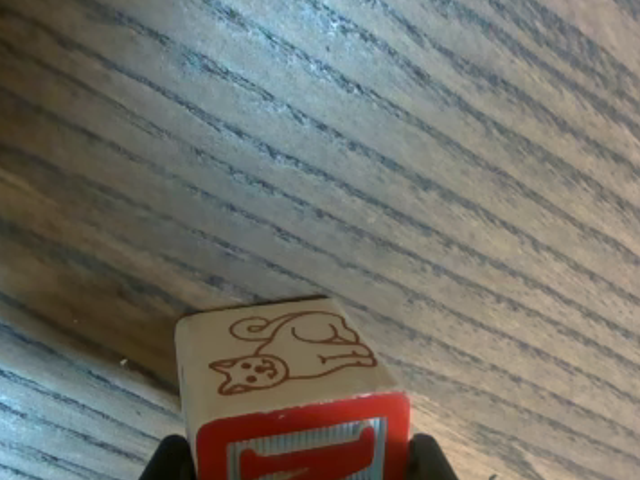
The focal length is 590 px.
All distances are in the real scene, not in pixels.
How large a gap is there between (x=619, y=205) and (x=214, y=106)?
0.088 metres

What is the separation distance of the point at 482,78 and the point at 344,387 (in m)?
0.060

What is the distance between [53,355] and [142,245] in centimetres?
2.4

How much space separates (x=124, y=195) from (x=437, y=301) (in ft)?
0.208

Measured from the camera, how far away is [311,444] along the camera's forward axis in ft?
0.262

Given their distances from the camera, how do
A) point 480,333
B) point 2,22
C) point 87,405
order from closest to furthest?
point 2,22, point 87,405, point 480,333

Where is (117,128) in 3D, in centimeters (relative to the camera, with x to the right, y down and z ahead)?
(-3.1, -1.7, 8.7)

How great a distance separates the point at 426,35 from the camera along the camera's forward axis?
10.0 cm

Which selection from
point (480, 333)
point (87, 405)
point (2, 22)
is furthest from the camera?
point (480, 333)

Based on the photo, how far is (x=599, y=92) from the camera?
0.115 meters

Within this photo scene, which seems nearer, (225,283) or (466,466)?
(225,283)

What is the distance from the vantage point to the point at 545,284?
0.414ft

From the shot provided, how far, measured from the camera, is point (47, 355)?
0.308 feet

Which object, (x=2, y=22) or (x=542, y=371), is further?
(x=542, y=371)

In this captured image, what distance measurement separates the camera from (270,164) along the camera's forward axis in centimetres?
9.7

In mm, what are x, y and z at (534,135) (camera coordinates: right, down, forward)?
(40, -20, 113)

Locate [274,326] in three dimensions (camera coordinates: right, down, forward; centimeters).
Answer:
(-0.8, 1.5, 9.8)

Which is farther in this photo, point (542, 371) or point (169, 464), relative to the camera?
point (542, 371)

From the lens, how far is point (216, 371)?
85 millimetres

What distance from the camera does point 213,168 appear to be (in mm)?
94

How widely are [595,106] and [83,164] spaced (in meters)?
0.095

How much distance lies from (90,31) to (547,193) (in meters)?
0.088

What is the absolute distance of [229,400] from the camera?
79 mm
